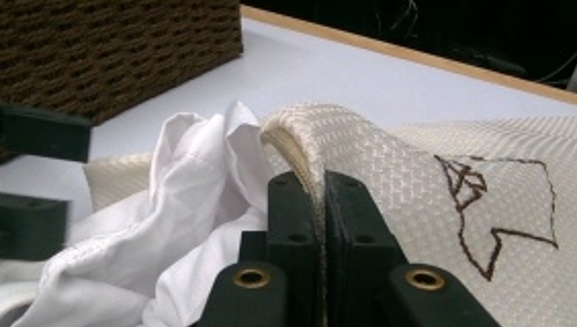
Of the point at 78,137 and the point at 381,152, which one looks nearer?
the point at 381,152

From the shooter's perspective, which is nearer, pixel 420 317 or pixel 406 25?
pixel 420 317

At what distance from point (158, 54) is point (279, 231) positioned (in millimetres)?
352

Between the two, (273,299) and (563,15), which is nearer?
(273,299)

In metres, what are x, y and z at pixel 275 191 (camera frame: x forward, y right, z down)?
(0.106, -0.003, 0.007)

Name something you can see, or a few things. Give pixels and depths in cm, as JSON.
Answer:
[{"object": "cream cloth bag", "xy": [496, 244], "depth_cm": 22.3}]

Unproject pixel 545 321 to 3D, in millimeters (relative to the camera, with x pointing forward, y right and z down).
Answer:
(208, 121, 75)

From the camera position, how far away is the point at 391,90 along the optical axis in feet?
1.383

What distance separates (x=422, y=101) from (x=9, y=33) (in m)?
0.329

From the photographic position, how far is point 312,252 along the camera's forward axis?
0.079 meters

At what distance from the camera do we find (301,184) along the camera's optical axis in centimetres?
11.7

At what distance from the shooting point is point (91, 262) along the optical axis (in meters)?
0.159

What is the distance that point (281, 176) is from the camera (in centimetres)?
12.0

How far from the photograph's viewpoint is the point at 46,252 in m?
0.151

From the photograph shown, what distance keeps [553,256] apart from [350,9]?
5.149ft

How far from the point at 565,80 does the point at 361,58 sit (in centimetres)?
145.9

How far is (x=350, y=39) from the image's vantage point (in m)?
0.547

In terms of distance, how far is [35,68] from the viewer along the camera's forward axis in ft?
1.049
